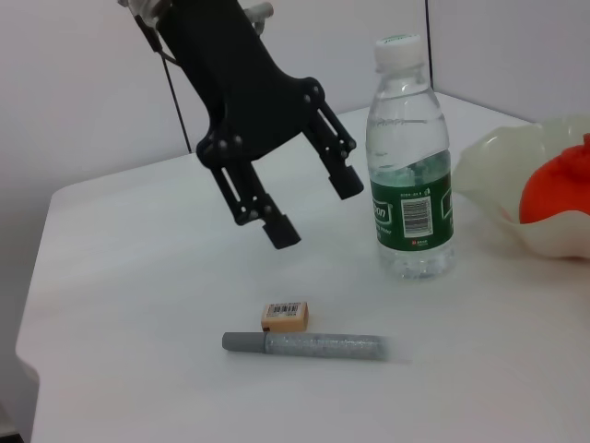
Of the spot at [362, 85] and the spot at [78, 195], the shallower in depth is the spot at [78, 195].
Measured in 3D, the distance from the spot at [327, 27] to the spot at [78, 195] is 42.3 cm.
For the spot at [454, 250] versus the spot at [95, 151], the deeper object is the spot at [95, 151].
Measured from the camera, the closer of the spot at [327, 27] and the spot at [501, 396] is the spot at [501, 396].
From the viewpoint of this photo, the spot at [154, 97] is 79.2 cm away.
